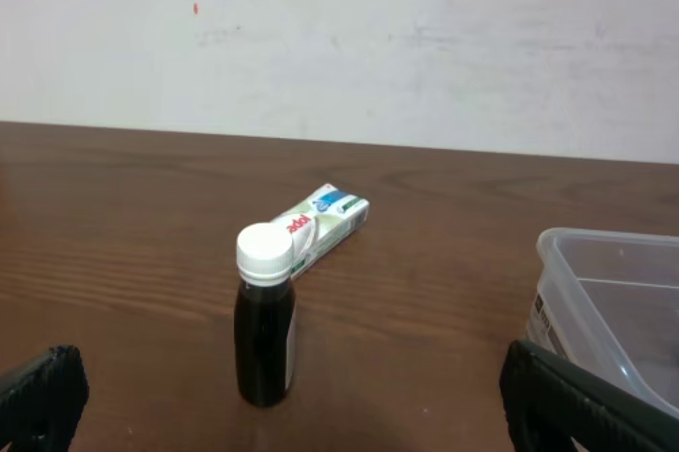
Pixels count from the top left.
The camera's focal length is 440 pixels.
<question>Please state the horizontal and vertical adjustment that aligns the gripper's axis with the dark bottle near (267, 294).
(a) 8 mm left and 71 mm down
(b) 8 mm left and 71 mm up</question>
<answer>(a)</answer>
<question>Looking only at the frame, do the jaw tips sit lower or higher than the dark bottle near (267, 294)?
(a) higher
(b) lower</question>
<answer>(b)</answer>
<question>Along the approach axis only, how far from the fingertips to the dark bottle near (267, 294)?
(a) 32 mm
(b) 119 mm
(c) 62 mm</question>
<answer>(b)</answer>
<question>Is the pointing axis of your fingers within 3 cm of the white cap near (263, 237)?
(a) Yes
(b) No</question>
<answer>(b)</answer>
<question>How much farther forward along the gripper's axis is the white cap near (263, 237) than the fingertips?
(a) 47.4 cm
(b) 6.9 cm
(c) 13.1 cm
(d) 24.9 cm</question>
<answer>(c)</answer>
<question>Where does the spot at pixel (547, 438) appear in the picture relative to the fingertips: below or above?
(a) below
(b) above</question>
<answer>(a)</answer>
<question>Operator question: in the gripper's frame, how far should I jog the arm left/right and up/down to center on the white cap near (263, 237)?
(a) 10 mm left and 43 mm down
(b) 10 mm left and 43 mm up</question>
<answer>(a)</answer>
